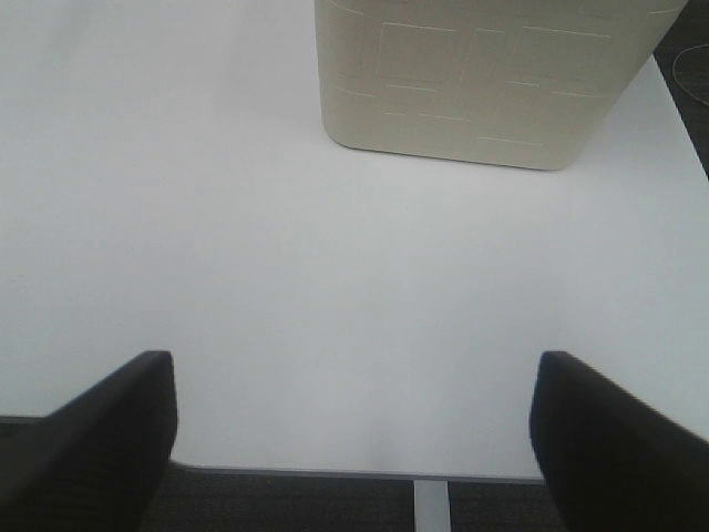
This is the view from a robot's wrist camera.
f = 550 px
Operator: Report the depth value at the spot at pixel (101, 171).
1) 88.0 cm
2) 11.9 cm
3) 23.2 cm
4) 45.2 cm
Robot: 4)
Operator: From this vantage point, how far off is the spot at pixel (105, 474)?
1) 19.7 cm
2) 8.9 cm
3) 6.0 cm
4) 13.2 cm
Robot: 2)
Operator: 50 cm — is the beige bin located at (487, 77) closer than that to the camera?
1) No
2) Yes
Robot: 2)
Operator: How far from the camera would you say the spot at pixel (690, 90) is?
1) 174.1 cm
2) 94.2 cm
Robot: 1)
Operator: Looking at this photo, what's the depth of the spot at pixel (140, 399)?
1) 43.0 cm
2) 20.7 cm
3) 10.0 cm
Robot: 3)
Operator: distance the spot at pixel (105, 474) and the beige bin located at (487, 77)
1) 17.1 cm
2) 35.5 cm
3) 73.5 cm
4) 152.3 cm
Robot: 2)
